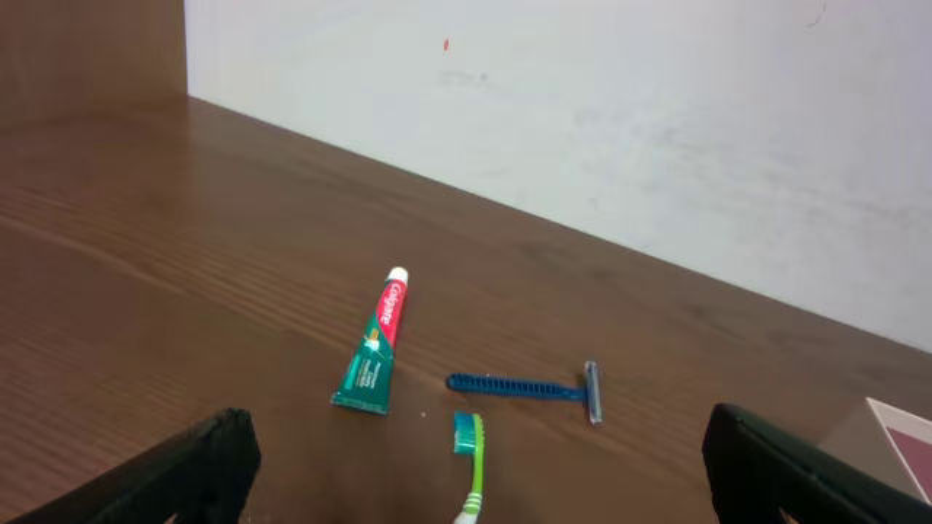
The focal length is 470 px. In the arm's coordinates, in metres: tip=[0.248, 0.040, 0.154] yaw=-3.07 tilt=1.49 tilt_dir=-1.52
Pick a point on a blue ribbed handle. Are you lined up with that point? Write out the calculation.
Blue ribbed handle: pixel (484, 384)
Going straight down, the gripper lands: below the picture
Error right in the picture ≈ 0.056 m
Error up in the picture ≈ 0.178 m
Picture right, in the arm's axes = (cos(yaw), sin(yaw)) = (cos(-3.07), sin(-3.07)) = (-0.997, -0.072)
Picture up, in the arm's axes = (-sin(yaw), cos(yaw)) = (0.072, -0.997)
Move = error right * picture right + error up * picture up = 0.056 * (-0.997, -0.072) + 0.178 * (0.072, -0.997) = (-0.043, -0.181) m
New position = tip + move = (0.248, 0.040) + (-0.043, -0.181) = (0.205, -0.141) m
Length of the move = sqrt((-0.043)^2 + (-0.181)^2) = 0.186 m
Lined up (within 0.02 m)? 0.186 >= 0.02, so no
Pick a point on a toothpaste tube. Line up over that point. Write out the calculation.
Toothpaste tube: pixel (360, 393)
Going straight down, the gripper lands: below the picture
Error right in the picture ≈ -0.026 m
Error up in the picture ≈ 0.146 m
Picture right, in the arm's axes = (cos(yaw), sin(yaw)) = (cos(-3.07), sin(-3.07)) = (-0.997, -0.072)
Picture up, in the arm's axes = (-sin(yaw), cos(yaw)) = (0.072, -0.997)
Move = error right * picture right + error up * picture up = -0.026 * (-0.997, -0.072) + 0.146 * (0.072, -0.997) = (0.036, -0.144) m
New position = tip + move = (0.248, 0.040) + (0.036, -0.144) = (0.284, -0.104) m
Length of the move = sqrt(0.036^2 + (-0.144)^2) = 0.148 m
Already lined up (within 0.02 m)? 0.148 >= 0.02, so no
